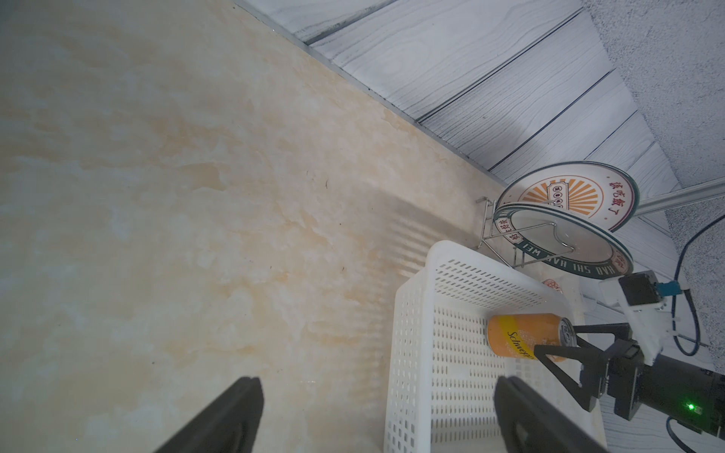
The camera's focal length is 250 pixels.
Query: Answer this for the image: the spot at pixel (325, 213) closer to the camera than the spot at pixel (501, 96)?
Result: Yep.
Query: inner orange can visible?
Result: Yep.
